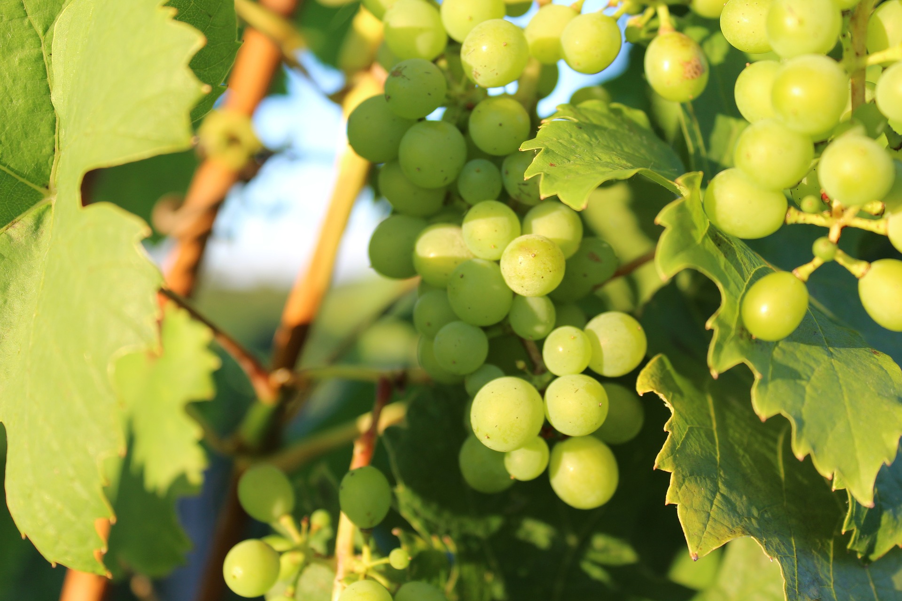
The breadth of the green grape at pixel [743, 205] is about 0.010 meters.
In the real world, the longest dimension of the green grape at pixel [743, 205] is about 0.015 meters.
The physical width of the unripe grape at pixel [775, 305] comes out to 0.013 meters.
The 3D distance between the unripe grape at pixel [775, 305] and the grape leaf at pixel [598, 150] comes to 0.048 meters.
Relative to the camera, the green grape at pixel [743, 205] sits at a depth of 0.169 meters.
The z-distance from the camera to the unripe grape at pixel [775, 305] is 0.162 meters.
